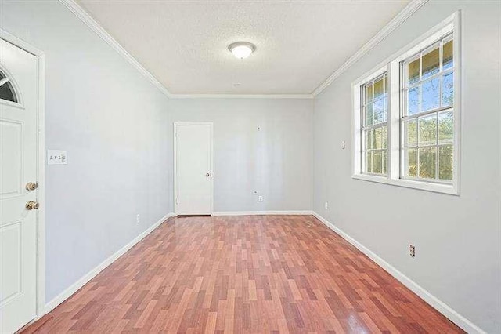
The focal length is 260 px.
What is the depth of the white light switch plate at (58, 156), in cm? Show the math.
Opposite edges: (46, 157), (67, 157)
True size ≈ 17.3 cm
Apparent size = 67 − 46 = 21 px
Depth = focal length × true size / apparent size = 260 × 17.3 / 21 = 214.2 cm
